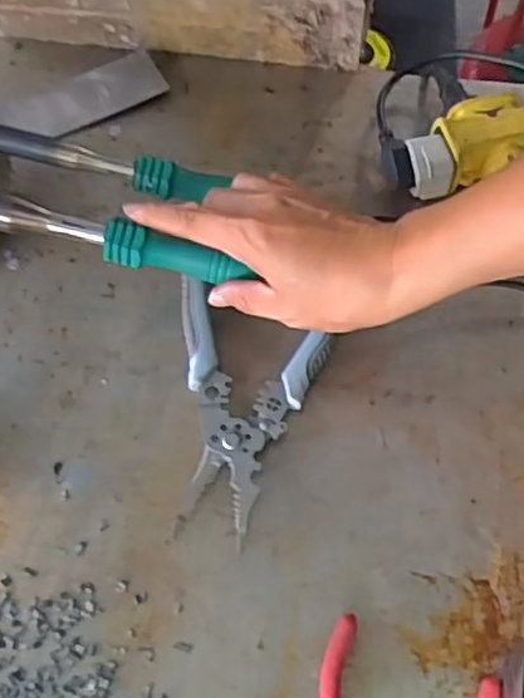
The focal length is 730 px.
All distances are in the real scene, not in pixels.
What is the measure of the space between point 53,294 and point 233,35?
25.2cm

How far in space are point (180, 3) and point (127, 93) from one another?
103mm

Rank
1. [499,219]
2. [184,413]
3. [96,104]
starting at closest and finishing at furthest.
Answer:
[499,219], [184,413], [96,104]

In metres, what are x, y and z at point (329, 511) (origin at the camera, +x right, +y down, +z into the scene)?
(0.042, 0.100, 0.440)

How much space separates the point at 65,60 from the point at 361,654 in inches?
20.33

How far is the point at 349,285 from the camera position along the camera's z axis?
40.7 centimetres

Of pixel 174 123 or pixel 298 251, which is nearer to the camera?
pixel 298 251

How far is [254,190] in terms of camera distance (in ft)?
1.494

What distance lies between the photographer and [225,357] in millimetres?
488

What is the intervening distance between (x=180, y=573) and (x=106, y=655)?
0.061 meters

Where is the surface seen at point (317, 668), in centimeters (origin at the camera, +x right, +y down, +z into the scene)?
(3.2, 18.1, 40.4)

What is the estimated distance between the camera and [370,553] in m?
0.430

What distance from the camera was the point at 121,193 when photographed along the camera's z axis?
1.784ft

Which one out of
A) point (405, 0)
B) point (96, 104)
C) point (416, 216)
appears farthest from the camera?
point (405, 0)

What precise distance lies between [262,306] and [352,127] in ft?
0.693

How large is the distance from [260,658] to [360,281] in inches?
8.69

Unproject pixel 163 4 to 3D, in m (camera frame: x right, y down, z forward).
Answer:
(-0.072, -0.257, 0.560)

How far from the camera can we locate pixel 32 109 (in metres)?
0.616

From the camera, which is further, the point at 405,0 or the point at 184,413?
the point at 405,0

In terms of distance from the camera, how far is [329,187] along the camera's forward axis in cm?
55.6

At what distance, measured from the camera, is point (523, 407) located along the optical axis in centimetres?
47.5

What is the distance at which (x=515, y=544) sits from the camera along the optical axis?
43.3cm

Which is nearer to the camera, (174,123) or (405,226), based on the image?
(405,226)
